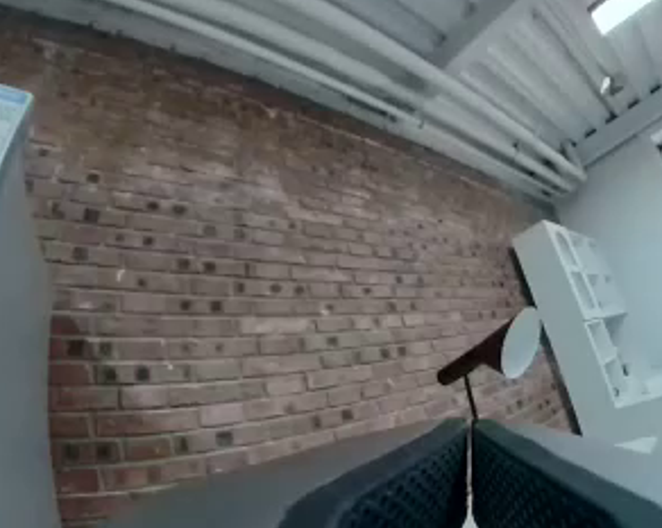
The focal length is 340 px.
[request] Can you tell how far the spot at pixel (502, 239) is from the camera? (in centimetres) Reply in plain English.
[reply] Looking through the camera, the spot at pixel (502, 239) is about 198.5 centimetres away.
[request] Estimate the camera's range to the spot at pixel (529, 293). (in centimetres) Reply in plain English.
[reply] The z-distance from the camera to the spot at pixel (529, 293) is 186.8 centimetres.
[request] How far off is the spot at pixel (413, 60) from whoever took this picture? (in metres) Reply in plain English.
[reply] In this image, the depth of the spot at pixel (413, 60) is roughly 1.397 metres.
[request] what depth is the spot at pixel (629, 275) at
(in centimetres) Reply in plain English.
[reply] The spot at pixel (629, 275) lies at roughly 205.1 centimetres from the camera.
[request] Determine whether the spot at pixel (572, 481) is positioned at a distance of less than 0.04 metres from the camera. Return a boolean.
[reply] false
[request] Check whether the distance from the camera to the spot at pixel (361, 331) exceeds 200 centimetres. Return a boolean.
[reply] false
